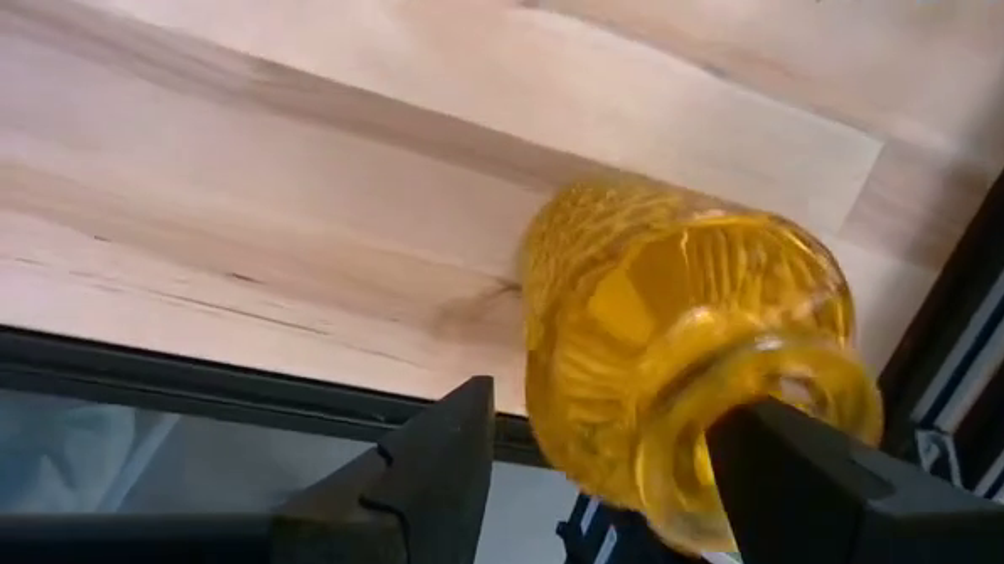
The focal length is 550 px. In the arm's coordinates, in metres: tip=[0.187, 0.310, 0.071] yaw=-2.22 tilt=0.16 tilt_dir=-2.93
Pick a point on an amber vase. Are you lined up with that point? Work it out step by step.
Amber vase: at (676, 364)
Where the gripper would land: (603, 395)
Offset right in the image ≈ 0.009 m
Offset up in the image ≈ 0.015 m
Image right, in the arm's axes = (cos(yaw), sin(yaw)) = (cos(-2.22), sin(-2.22)) = (-0.605, -0.797)
Image up, in the arm's axes = (-sin(yaw), cos(yaw)) = (0.797, -0.605)
Move = offset right × image right + offset up × image up = 0.009 × (-0.605, -0.797) + 0.015 × (0.797, -0.605) = (0.007, -0.016) m
Target = tip + move = (0.187, 0.310) + (0.007, -0.016) = (0.194, 0.294) m
Length of the move = √(0.007² + (-0.016)²) = 0.017 m
Lined up (within 0.02 m)? 0.017 < 0.02, so yes
